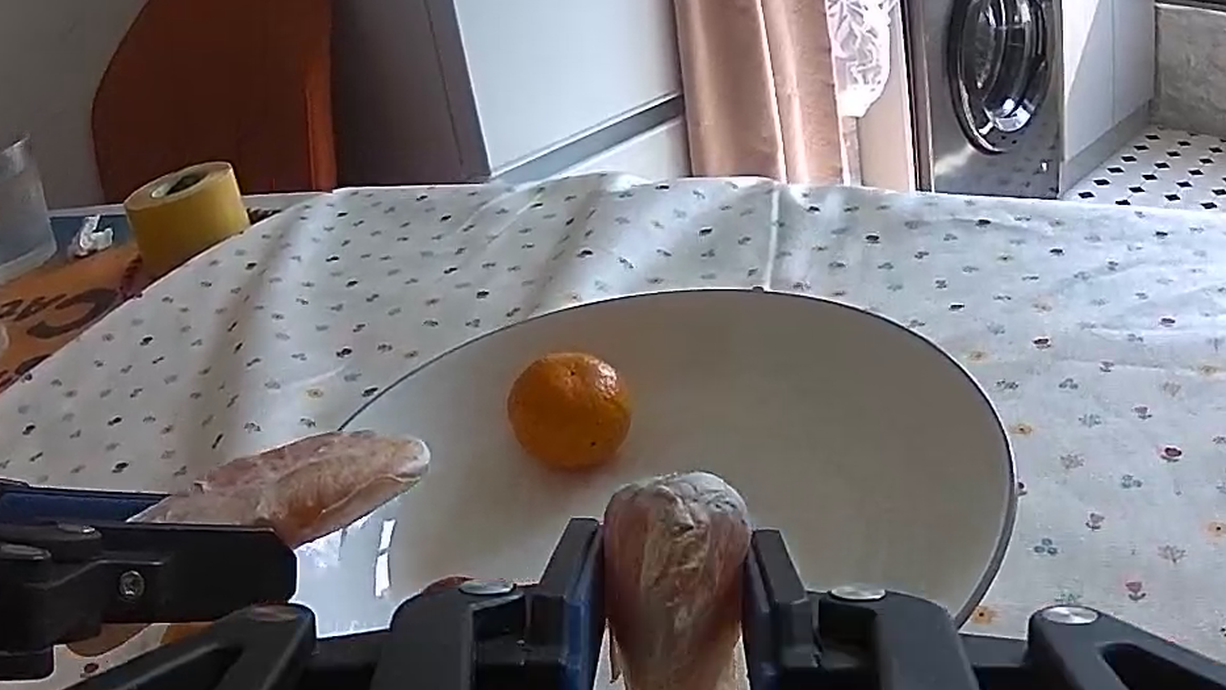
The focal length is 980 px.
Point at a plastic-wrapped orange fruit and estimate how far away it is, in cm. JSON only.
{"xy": [569, 406], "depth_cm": 31.6}
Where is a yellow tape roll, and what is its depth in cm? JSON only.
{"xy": [189, 210], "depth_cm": 57.4}
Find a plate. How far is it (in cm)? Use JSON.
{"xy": [853, 437], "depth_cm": 30.2}
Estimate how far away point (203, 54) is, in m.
1.17
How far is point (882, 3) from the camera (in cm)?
152.5
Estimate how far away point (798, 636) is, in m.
0.10
